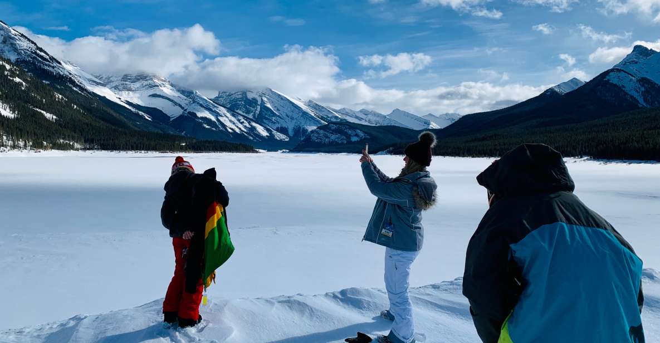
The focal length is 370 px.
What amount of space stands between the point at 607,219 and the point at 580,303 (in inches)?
447

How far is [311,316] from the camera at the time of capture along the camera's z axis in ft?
13.0

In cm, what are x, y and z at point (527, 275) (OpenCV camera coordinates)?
(82, 43, 153)

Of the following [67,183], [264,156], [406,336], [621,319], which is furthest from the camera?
[264,156]

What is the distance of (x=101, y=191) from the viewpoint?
16141 mm

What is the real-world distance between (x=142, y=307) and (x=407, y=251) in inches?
117

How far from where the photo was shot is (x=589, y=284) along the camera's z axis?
56.2 inches

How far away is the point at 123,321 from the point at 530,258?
12.6 feet

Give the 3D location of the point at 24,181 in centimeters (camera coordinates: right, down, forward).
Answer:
(-1632, 52, 1972)

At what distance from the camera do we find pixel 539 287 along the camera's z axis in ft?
4.90

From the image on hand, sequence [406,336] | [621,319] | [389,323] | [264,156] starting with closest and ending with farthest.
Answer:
[621,319]
[406,336]
[389,323]
[264,156]

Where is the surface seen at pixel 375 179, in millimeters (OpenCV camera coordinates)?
(422, 75, 3412)

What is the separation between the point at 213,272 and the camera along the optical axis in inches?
148

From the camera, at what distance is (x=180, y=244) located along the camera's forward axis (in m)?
3.69

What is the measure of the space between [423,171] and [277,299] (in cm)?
233

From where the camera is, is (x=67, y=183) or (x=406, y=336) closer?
(x=406, y=336)

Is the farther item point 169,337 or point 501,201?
point 169,337

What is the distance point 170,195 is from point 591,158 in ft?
233

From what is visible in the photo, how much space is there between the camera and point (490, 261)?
1.57 meters

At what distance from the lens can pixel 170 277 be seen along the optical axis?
18.9 feet

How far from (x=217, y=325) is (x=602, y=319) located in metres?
3.28

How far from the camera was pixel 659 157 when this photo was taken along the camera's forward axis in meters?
51.3

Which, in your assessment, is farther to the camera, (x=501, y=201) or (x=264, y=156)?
(x=264, y=156)
